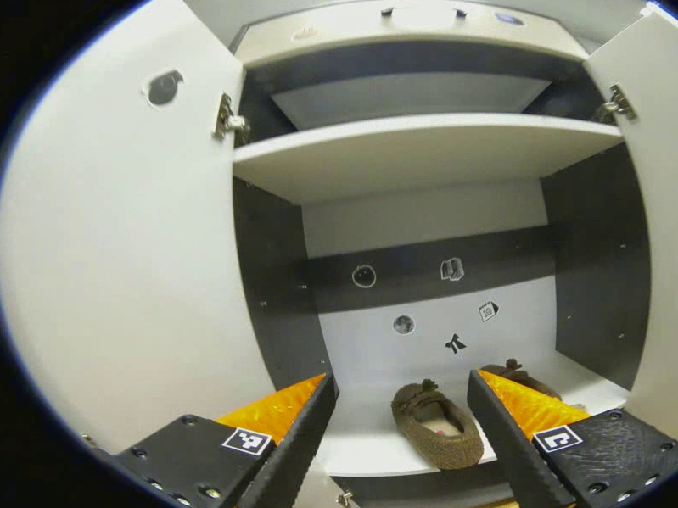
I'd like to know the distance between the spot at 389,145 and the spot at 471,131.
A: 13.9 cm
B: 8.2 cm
B
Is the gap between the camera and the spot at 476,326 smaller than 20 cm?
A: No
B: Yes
A
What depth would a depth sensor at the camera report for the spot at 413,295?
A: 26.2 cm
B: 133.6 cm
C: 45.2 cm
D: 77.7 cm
C
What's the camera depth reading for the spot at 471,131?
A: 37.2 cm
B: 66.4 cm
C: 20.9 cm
C
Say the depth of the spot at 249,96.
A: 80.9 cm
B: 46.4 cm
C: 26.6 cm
C
